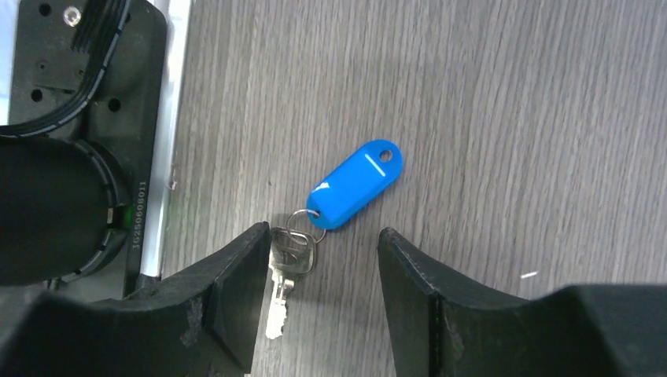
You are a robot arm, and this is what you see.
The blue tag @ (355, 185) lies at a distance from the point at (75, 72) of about 13.4 cm.
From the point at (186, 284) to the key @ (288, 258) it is 7.8 cm.
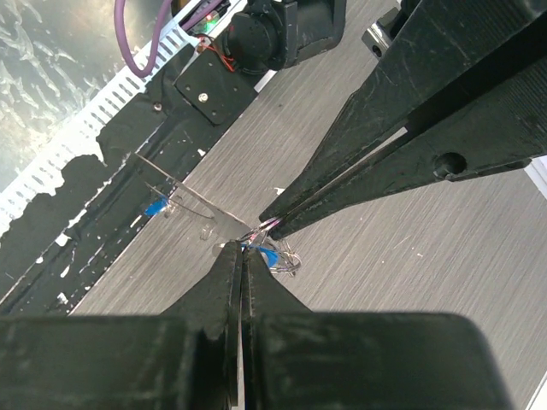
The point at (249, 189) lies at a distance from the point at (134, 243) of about 14.8 cm.
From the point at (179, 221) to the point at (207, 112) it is 13.1 cm.
